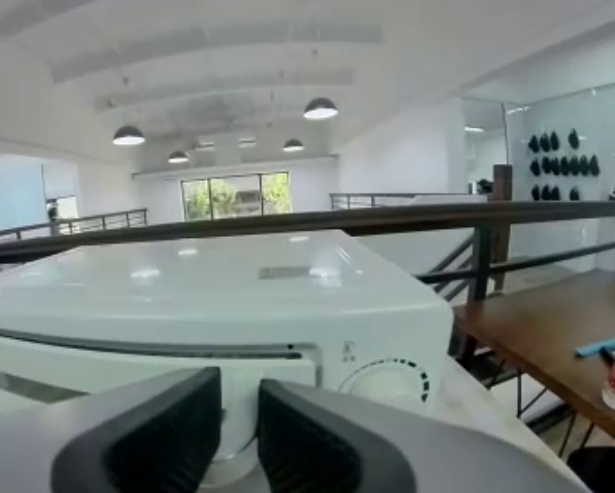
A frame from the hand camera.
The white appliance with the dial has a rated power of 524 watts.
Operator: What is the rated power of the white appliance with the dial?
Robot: The white appliance's rated power is 524 watts.
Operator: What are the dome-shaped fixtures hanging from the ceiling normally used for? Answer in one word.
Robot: Lighting
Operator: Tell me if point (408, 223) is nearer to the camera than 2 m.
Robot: Yes
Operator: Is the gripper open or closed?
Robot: Partly open, with a narrow gap
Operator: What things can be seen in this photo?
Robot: White appliance, dial, railing, wooden table, hanging lamps, window
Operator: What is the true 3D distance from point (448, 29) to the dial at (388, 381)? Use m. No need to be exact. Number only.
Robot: 3.95
